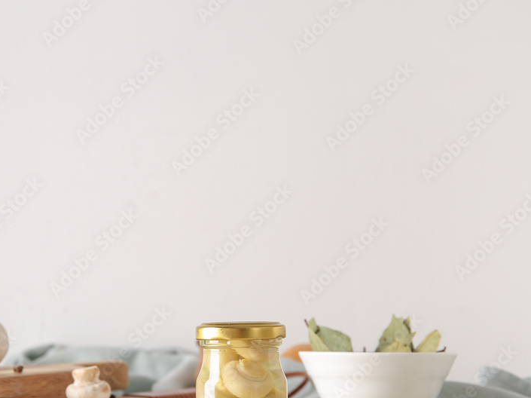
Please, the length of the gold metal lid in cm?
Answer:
6 cm
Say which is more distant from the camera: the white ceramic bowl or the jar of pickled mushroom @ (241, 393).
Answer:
the white ceramic bowl
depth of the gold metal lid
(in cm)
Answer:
78 cm
